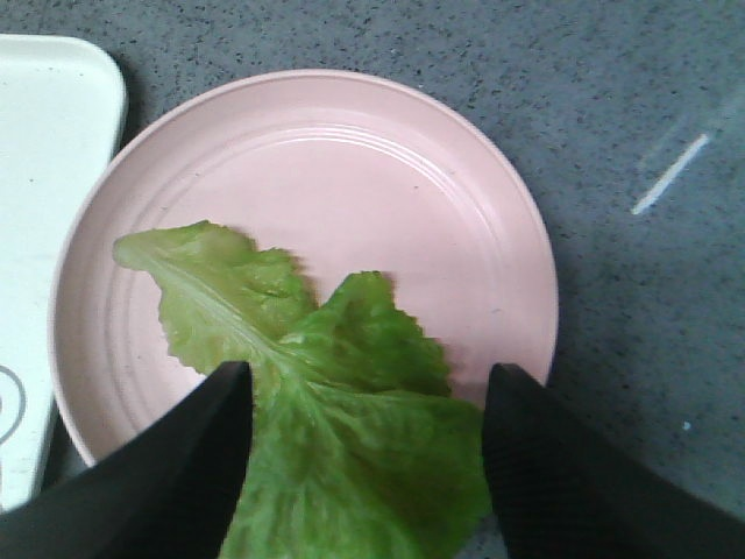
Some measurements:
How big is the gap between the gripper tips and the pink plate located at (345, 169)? It's 16.2 cm.
